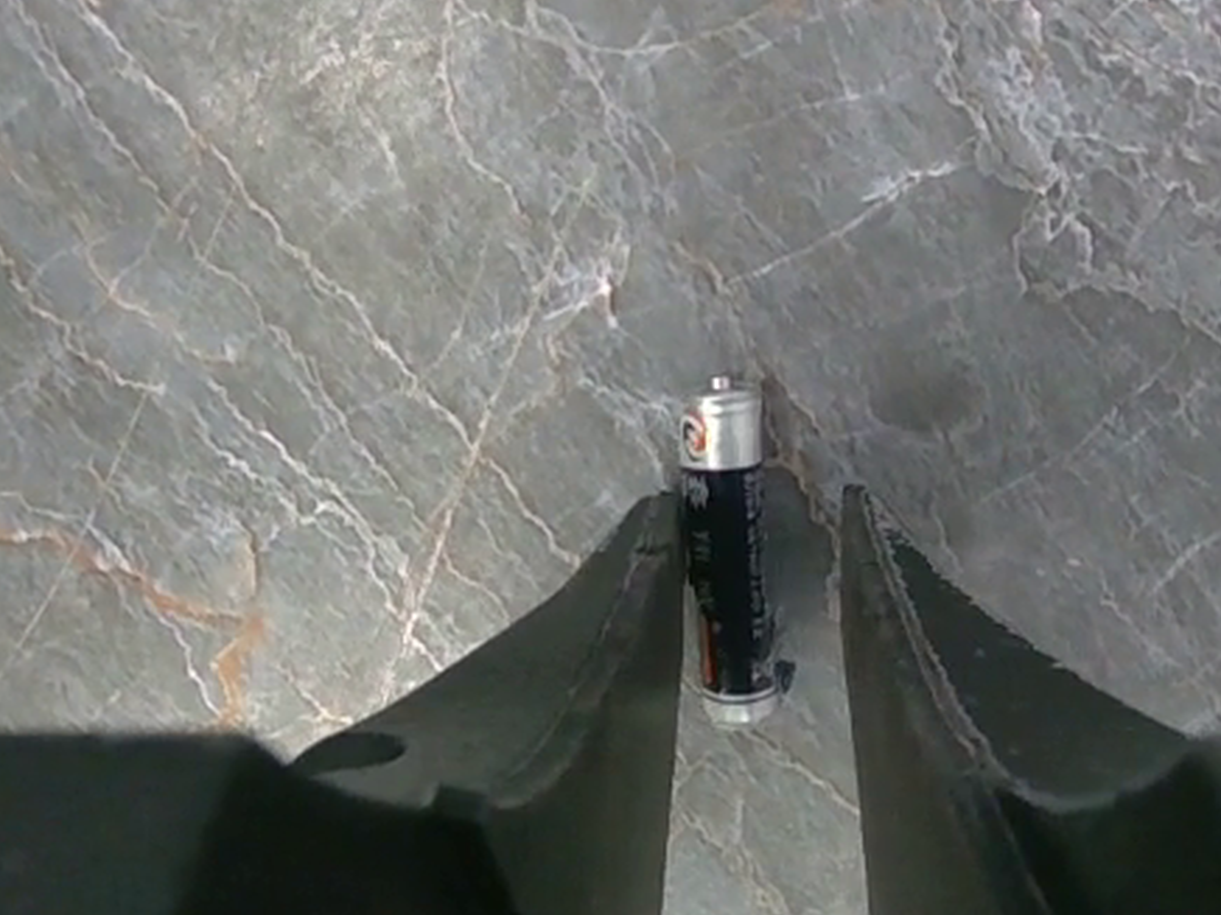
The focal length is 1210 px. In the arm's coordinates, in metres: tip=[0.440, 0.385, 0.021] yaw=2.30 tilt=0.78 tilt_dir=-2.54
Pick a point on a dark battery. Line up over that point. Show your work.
Dark battery: pixel (723, 412)
Going straight down, the gripper lands at: (759, 511)
Error right in the image ≈ -0.004 m
Error up in the image ≈ 0.012 m
Image right, in the arm's axes = (cos(yaw), sin(yaw)) = (cos(2.30), sin(2.30)) = (-0.666, 0.746)
Image up, in the arm's axes = (-sin(yaw), cos(yaw)) = (-0.746, -0.666)
Move = error right * image right + error up * image up = -0.004 * (-0.666, 0.746) + 0.012 * (-0.746, -0.666) = (-0.006, -0.011) m
New position = tip + move = (0.440, 0.385) + (-0.006, -0.011) = (0.434, 0.374) m
Distance to move = sqrt((-0.006)^2 + (-0.011)^2) = 0.013 m
Lined up already (within 0.02 m)? 0.013 < 0.02, so yes
